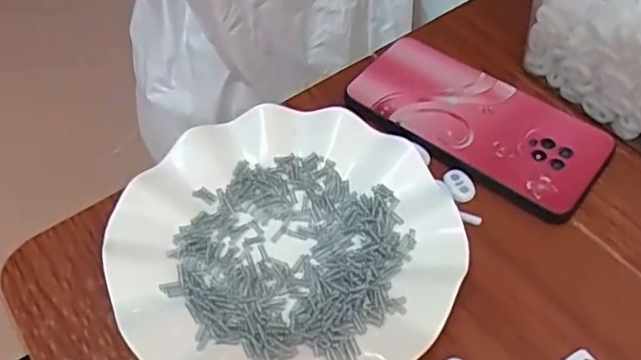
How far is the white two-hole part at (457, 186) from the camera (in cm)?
36.4
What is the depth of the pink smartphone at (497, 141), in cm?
38.6
